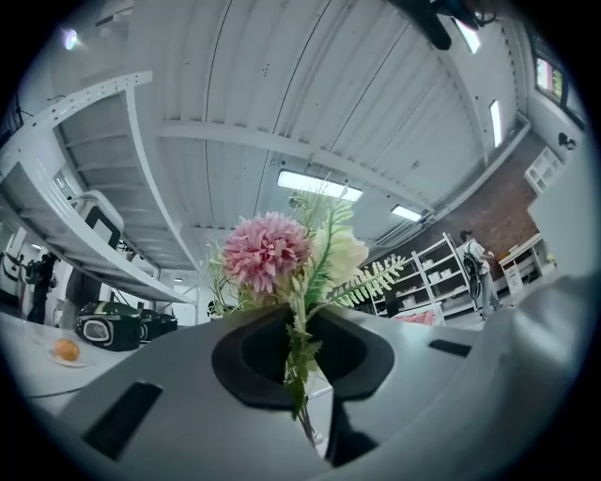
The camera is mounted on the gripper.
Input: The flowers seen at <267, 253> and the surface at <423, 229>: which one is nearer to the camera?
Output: The flowers seen at <267, 253>
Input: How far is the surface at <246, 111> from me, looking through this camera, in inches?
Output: 42.7 inches
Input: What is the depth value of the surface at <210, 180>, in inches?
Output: 66.4 inches
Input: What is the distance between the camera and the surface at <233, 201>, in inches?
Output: 82.3 inches
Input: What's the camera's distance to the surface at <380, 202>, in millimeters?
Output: 2695 millimeters
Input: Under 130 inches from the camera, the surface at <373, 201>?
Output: Yes
